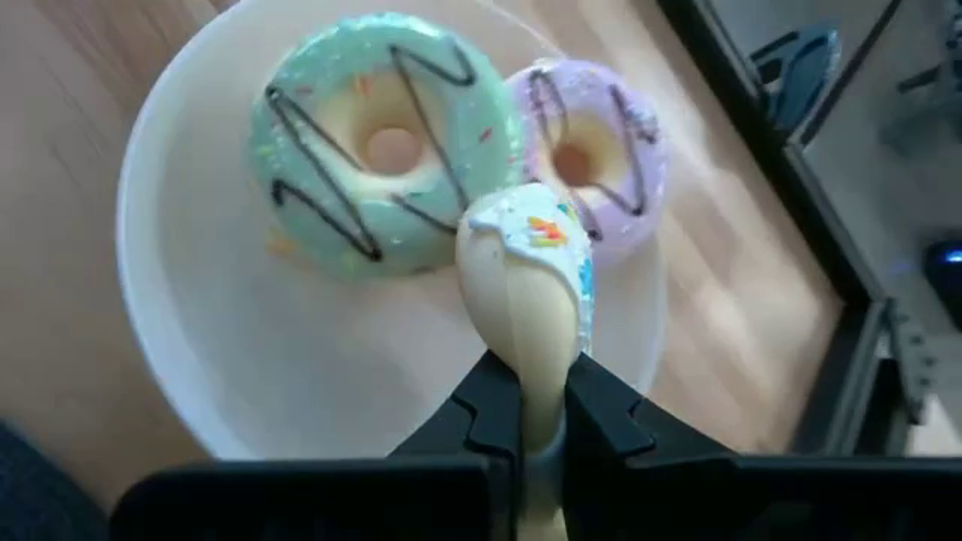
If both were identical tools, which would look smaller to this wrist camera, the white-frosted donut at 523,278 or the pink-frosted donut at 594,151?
the pink-frosted donut

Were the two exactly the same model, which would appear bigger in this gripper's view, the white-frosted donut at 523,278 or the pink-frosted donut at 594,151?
the white-frosted donut

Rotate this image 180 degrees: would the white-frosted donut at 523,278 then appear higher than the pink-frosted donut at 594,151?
yes

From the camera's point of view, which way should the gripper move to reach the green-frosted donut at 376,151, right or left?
left

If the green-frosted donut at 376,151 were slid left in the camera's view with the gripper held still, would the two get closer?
no

